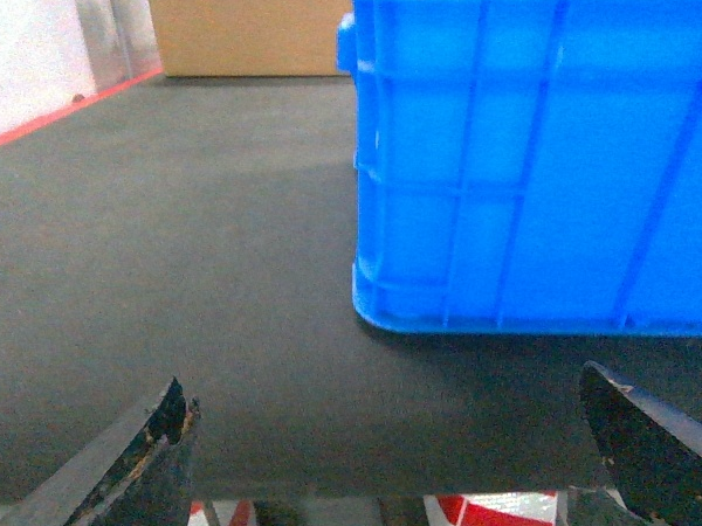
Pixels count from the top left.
What's the along-axis gap between the gripper tips and the smaller blue ribbed crate at (529, 133)?

11.6 centimeters.

In the wrist cam, what up/down offset separates the end effector's pointing axis from the smaller blue ribbed crate at (529, 133)?

Up: 2.6 centimeters.

How much lateral travel brings the tool tip in line with the smaller blue ribbed crate at (529, 133)?

Right: 6.8 centimeters.

